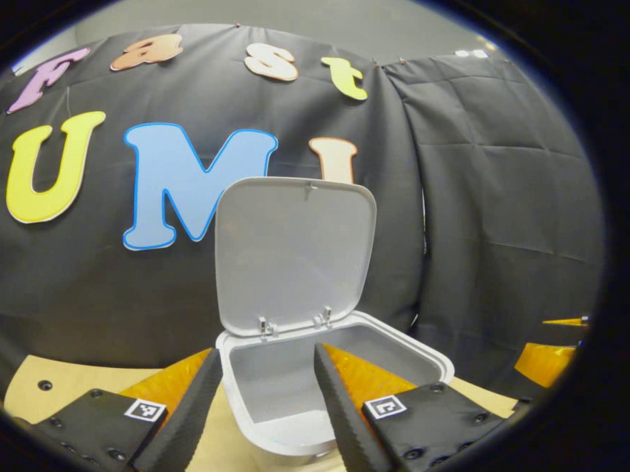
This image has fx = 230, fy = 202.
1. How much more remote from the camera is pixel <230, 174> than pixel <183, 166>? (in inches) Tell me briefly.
Around 2.8 in, I think.
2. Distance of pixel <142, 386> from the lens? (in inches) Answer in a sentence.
It's 2.4 in away.
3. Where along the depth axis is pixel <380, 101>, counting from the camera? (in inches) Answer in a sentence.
Pixel <380, 101> sits about 33.3 in away.
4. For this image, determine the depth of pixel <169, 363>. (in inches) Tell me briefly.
16.8 in from the camera.
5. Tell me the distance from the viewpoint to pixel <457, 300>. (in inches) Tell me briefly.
Somewhere near 25.2 in.
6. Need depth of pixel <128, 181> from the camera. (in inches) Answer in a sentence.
It's about 14.7 in away.
